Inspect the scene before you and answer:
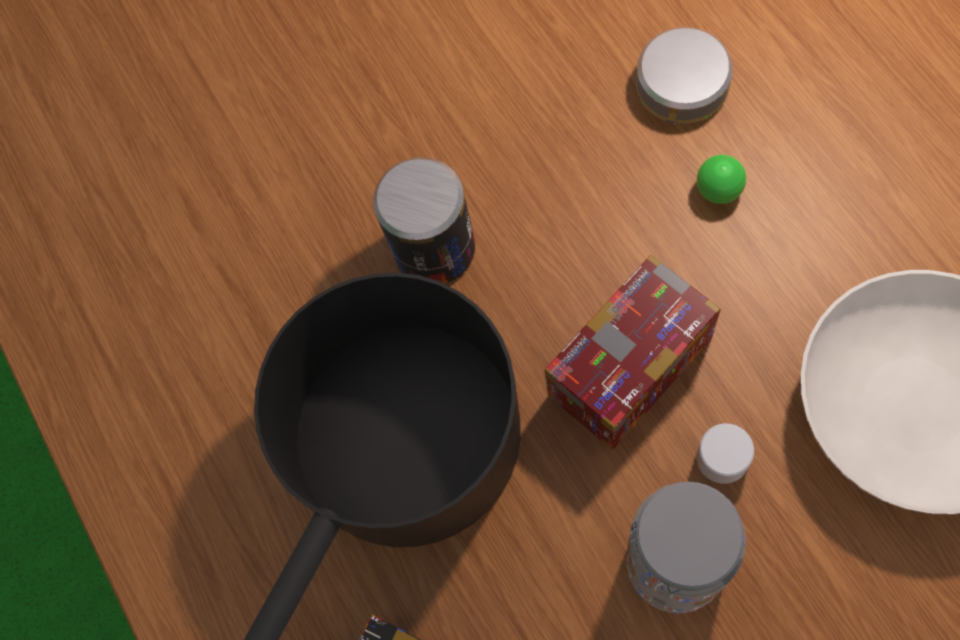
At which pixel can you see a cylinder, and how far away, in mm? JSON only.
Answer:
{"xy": [725, 453], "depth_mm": 911}

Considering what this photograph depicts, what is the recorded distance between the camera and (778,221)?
1008 mm

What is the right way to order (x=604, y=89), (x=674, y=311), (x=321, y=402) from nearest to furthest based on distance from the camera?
1. (x=674, y=311)
2. (x=321, y=402)
3. (x=604, y=89)

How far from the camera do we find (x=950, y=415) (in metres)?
0.933

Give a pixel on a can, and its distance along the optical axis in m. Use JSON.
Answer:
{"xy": [425, 219], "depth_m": 0.919}

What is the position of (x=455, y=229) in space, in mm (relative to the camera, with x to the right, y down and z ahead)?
(-20, -74, 933)

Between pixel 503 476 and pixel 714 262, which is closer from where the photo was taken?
pixel 503 476

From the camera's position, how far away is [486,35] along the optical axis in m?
1.100

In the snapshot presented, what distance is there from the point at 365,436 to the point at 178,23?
47.1cm

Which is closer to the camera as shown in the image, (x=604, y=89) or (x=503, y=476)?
(x=503, y=476)

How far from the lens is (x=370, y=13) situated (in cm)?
112.1

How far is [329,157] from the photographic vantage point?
1.071 metres

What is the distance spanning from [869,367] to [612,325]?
0.225 metres

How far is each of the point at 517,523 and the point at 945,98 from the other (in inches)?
21.32

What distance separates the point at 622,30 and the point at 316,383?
44.0 cm

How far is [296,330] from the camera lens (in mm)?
910

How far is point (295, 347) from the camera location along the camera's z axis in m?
0.927

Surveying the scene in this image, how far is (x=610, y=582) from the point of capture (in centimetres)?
91.7

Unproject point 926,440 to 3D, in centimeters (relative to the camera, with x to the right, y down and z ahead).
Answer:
(36.1, 9.7, 92.8)
